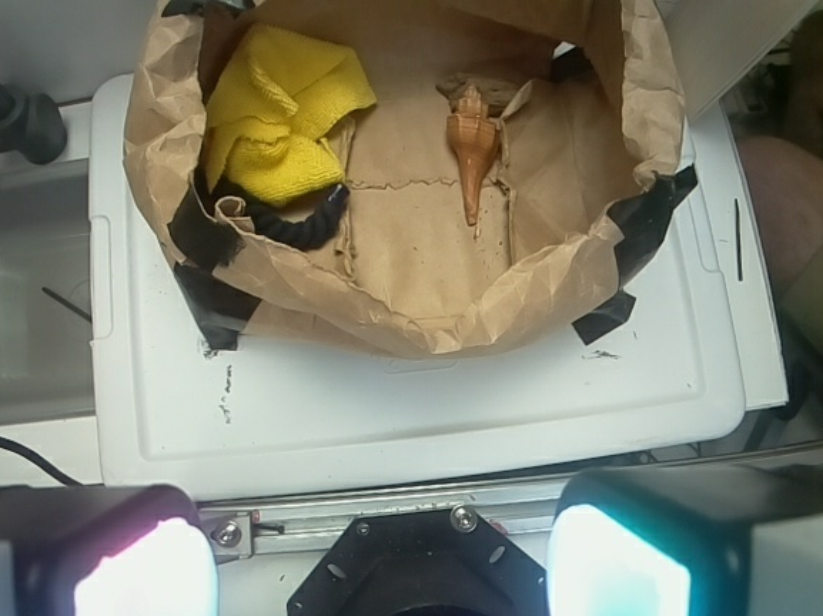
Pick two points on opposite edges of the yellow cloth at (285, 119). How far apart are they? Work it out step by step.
Actual size ≈ 10.4 cm
Edges: (262, 203), (309, 37)
Size in pixels = sqrt((309 - 262)^2 + (203 - 37)^2) = 173 px
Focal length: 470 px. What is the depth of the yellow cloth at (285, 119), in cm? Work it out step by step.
Depth = focal length * actual size / size in pixels = 470 * 10.4 / 173 = 28.3 cm
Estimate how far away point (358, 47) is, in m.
0.30
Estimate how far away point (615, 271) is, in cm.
19.7
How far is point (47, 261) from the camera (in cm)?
40.1
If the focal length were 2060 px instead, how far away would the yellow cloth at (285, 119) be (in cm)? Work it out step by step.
Depth = focal length * actual size / size in pixels = 2060 * 10.4 / 173 = 123.8 cm
